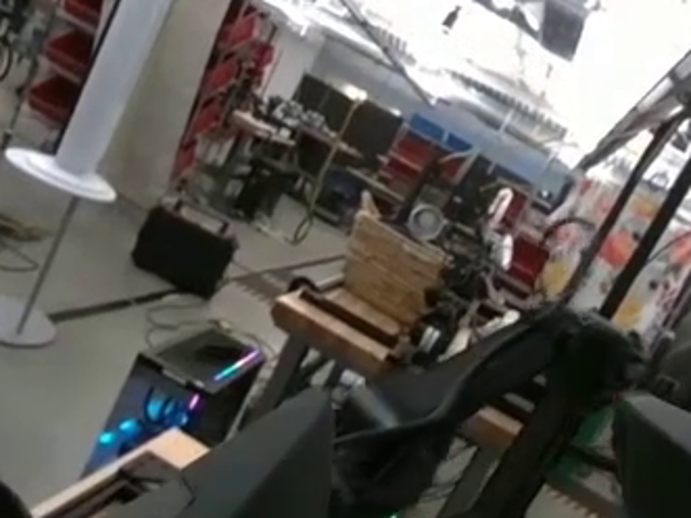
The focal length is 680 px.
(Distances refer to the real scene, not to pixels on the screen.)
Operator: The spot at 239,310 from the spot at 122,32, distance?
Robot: 2.0 m
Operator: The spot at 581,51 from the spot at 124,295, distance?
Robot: 3.6 m
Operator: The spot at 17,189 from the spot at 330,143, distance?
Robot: 2.3 m
